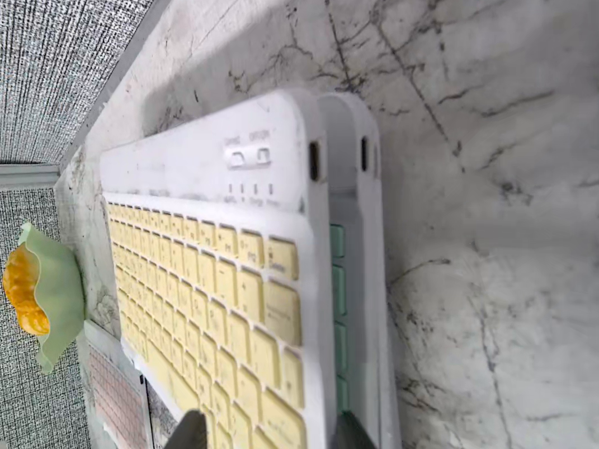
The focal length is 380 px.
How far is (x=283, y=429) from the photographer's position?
0.107m

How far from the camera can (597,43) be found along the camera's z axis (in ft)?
0.301

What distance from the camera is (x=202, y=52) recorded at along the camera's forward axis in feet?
0.728

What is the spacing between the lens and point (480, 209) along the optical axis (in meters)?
0.115

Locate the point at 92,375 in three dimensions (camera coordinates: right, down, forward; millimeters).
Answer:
(-326, 221, 564)

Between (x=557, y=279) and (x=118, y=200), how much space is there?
0.801 ft

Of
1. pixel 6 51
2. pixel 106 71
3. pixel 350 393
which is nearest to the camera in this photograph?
pixel 350 393

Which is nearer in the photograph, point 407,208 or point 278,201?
point 278,201

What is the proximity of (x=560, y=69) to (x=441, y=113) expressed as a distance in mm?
31

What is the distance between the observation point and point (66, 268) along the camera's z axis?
54.9cm

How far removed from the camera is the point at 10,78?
15.85 inches

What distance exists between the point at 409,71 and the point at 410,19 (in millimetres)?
15

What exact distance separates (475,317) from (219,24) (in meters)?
0.185

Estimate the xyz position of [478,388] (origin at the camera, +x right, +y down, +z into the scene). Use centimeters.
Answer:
(5.5, 4.7, 12.2)

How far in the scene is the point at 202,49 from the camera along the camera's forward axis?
0.727ft

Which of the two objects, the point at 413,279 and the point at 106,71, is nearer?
the point at 413,279

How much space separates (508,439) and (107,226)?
432mm

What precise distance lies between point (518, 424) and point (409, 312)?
42 millimetres

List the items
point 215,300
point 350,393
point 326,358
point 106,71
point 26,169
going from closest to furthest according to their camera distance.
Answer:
point 326,358, point 350,393, point 215,300, point 106,71, point 26,169

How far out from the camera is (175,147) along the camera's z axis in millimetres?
157

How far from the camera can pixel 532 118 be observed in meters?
0.103

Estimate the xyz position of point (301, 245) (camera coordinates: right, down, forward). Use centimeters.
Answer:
(0.0, 0.5, 9.3)

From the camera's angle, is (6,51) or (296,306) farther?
(6,51)
